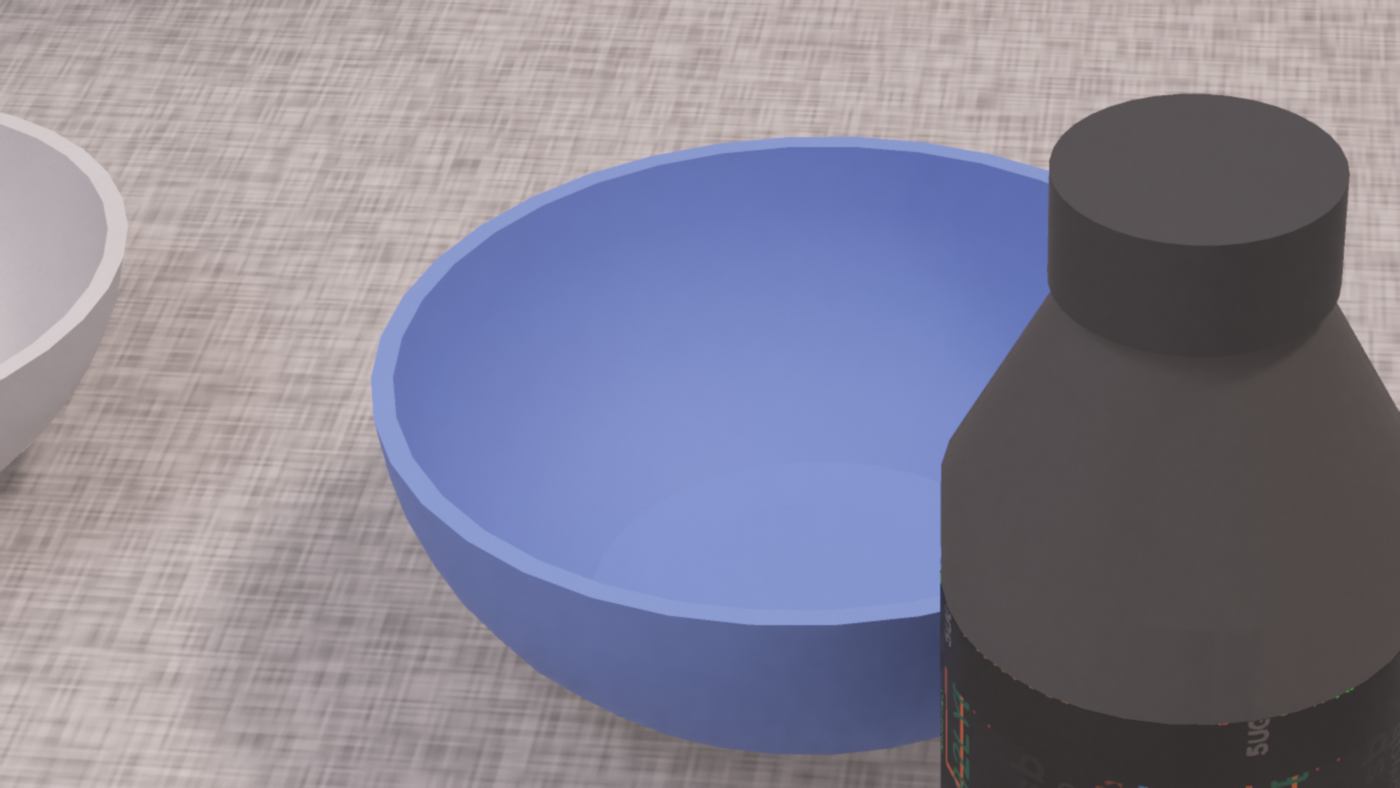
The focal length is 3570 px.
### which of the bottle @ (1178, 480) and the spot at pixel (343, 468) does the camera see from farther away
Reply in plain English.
The spot at pixel (343, 468) is more distant.

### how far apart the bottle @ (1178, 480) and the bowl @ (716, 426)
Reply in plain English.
Straight line: 178 mm.

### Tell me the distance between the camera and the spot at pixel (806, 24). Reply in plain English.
Maybe 651 mm.

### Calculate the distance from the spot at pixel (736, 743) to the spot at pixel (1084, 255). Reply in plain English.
It's about 124 mm.

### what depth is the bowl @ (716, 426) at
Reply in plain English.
I'd say 529 mm.

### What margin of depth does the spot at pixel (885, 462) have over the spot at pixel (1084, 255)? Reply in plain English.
173 mm behind.

